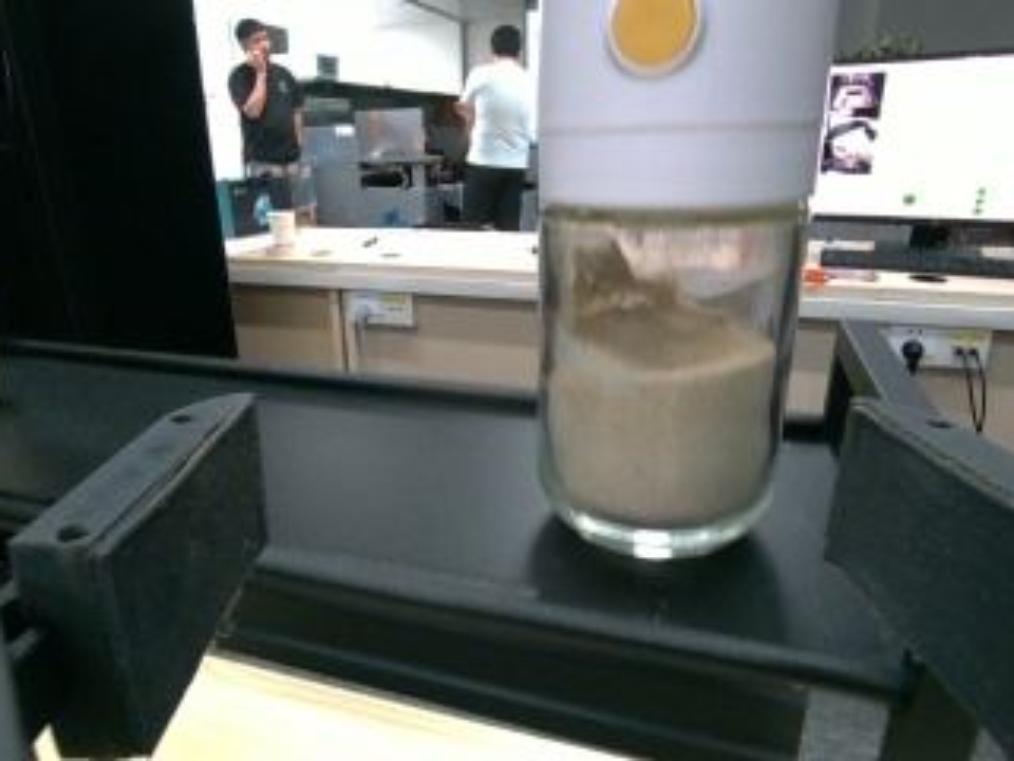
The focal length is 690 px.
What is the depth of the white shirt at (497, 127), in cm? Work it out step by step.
Physical size: about 55.2 cm
Edge pixels: (497, 61), (497, 166)
Size in pixels = 166 - 61 = 105 px
Depth = focal length * physical size / size in pixels = 690 * 55.2 / 105 = 362.7 cm
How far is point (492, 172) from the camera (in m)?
3.98
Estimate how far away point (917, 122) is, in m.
1.65
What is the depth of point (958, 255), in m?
1.63
